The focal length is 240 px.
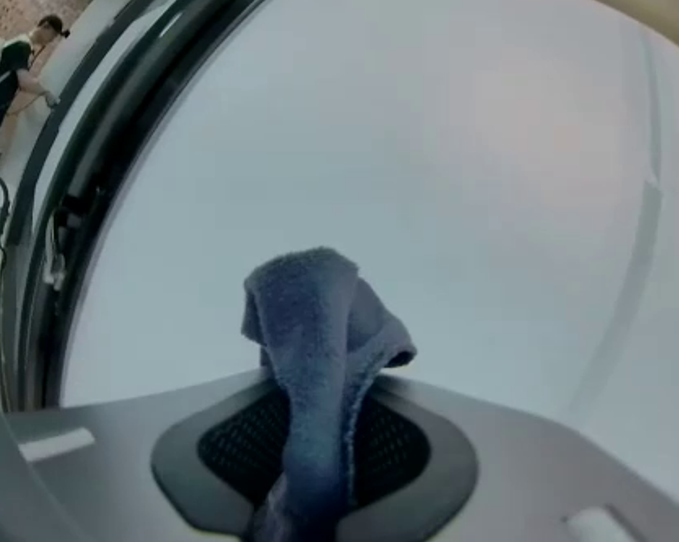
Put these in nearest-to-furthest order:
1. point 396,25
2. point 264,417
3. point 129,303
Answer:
point 264,417, point 396,25, point 129,303

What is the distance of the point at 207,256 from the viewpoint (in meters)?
0.172

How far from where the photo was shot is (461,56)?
0.433ft

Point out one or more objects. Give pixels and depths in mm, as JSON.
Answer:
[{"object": "cloth", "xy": [315, 376], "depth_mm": 79}, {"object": "pane", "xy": [482, 165], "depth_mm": 125}]

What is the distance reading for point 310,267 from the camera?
86 millimetres

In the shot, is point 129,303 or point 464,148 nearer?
point 464,148

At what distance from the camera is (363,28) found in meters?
0.157

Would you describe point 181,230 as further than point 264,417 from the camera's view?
Yes

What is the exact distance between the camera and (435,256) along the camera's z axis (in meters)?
0.128

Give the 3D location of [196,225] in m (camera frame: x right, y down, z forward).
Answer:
(-0.118, -0.036, 0.180)

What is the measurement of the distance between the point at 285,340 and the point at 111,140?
35.4 cm

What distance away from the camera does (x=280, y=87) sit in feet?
0.570

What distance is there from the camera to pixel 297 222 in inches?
6.04

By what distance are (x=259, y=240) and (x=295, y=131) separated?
0.283 ft

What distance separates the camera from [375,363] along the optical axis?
0.289ft

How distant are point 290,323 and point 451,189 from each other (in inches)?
4.41

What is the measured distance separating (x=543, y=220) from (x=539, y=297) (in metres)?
0.041

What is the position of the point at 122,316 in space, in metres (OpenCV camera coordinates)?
(-0.222, 0.053, 0.200)
